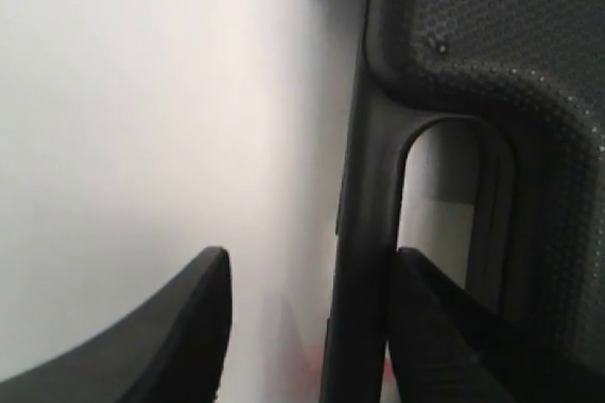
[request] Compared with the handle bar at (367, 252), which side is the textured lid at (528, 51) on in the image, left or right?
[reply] right
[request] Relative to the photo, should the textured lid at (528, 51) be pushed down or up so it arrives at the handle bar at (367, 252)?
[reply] down
